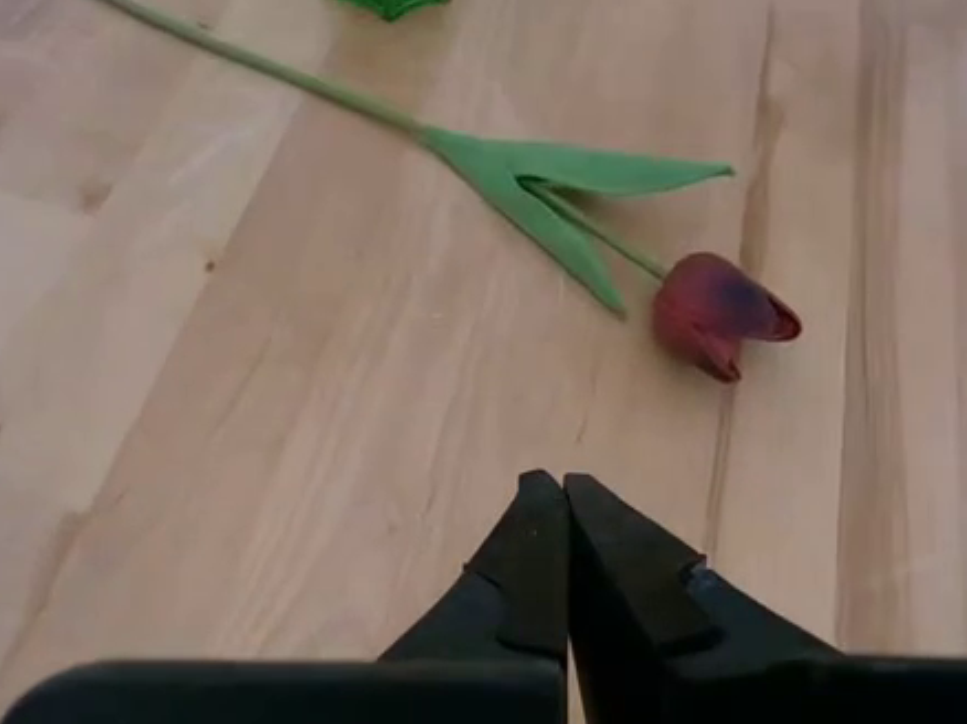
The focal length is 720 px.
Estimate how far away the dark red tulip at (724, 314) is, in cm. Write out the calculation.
True span ~ 3.5 cm
Edges: (688, 362), (751, 280)
Apparent span = sqrt((751 - 688)**2 + (362 - 280)**2) = 103 px
Depth = focal length * true span / apparent span = 720 * 3.5 / 103 = 24.5 cm
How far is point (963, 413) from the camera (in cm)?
27.6
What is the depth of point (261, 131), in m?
0.280
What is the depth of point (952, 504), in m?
0.259
